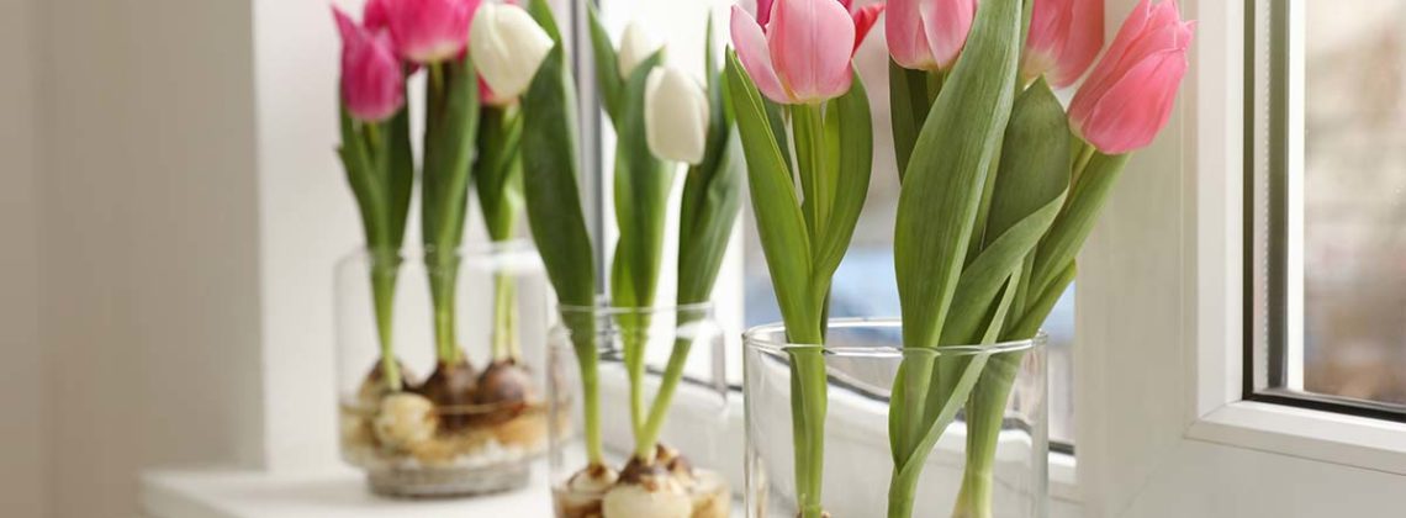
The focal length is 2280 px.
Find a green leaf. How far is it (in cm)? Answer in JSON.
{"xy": [775, 206], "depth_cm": 88.0}
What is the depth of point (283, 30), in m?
1.404
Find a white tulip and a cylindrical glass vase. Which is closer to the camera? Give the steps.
White tulip: at (675, 116), depth ~ 105.5 cm
Cylindrical glass vase: at (433, 390), depth ~ 126.1 cm
Comparison: 105.5 < 126.1
Closer: white tulip
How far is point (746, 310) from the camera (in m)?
1.350
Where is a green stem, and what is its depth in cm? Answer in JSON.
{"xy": [588, 380], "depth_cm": 113.6}
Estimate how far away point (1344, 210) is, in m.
0.924
